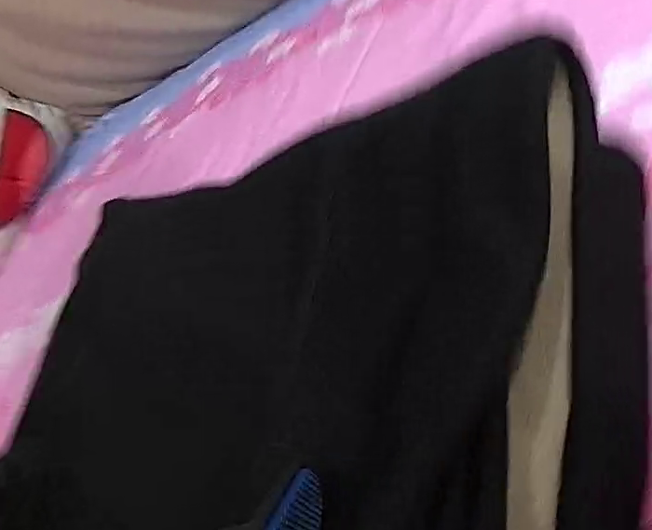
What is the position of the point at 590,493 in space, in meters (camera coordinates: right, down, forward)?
(0.062, 0.055, 0.119)

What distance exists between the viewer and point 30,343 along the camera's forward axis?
0.546m

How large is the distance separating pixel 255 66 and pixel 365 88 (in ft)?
0.744

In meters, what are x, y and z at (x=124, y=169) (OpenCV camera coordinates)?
(-0.251, -0.116, 0.666)

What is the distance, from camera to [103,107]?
0.857 m

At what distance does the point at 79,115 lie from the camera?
2.888 ft

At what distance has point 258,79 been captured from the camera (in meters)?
0.566

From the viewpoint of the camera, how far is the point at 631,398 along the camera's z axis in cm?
13.0

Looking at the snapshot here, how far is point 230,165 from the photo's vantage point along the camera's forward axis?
47.0cm

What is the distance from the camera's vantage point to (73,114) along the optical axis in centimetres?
87.6

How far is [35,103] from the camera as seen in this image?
0.841 m

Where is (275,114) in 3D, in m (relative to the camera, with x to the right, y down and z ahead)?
(-0.048, -0.128, 0.482)

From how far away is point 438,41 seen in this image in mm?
400
